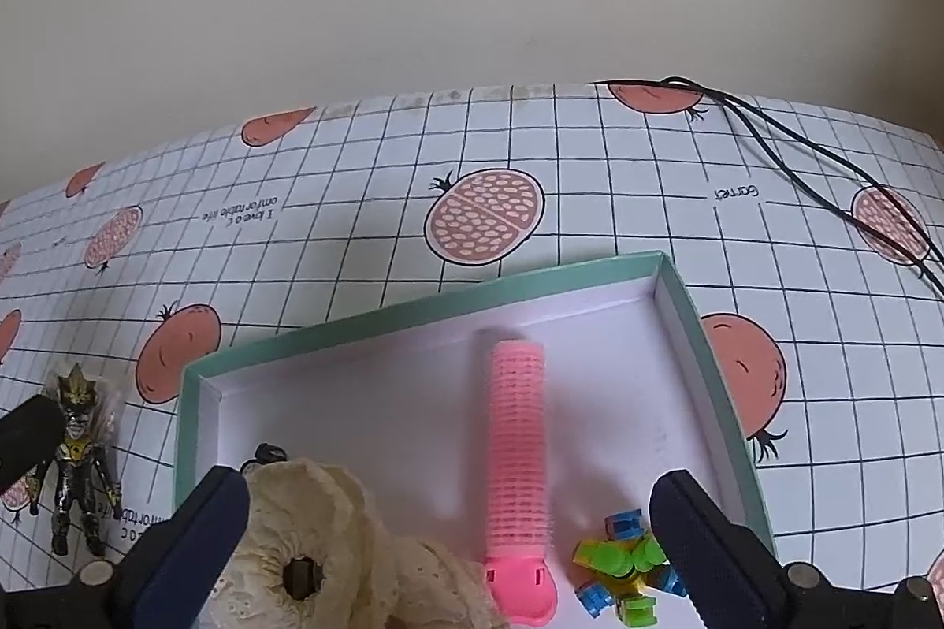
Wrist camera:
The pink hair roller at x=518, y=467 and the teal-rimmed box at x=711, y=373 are 3.2 inches apart.
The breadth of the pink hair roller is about 0.8 inches.
